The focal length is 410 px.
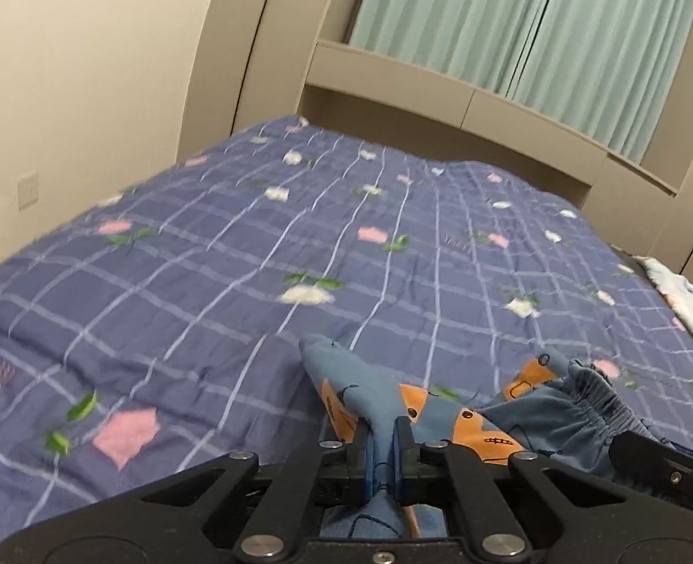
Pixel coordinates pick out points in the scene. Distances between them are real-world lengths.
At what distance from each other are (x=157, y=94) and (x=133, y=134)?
210mm

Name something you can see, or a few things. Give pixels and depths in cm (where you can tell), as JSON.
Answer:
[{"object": "pants", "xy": [539, 422]}, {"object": "quilt", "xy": [214, 300], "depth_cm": 36.0}, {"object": "bed", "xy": [224, 255], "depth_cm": 43.5}]

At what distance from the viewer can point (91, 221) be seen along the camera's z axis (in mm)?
441

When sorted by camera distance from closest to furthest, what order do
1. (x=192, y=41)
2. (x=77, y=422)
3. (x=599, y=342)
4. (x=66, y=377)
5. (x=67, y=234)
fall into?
(x=77, y=422), (x=66, y=377), (x=67, y=234), (x=599, y=342), (x=192, y=41)

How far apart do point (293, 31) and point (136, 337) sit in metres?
1.699

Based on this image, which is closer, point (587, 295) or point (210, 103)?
point (587, 295)

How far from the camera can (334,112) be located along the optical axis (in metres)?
1.885

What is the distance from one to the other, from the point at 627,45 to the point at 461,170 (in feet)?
5.402

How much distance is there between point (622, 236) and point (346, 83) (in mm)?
1501

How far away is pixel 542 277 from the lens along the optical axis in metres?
0.616

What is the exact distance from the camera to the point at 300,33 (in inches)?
61.16

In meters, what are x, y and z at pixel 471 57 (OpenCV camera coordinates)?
(0.624, -1.213, 1.892)

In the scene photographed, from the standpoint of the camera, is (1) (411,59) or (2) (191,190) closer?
(2) (191,190)

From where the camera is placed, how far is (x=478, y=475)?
8.1 centimetres

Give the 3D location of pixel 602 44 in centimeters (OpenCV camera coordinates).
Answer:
(135.1, -137.0, 167.5)

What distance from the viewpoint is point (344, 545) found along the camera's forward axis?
2.23 inches

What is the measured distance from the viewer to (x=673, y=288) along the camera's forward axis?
3.146 ft

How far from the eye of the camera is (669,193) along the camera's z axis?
1.601 metres
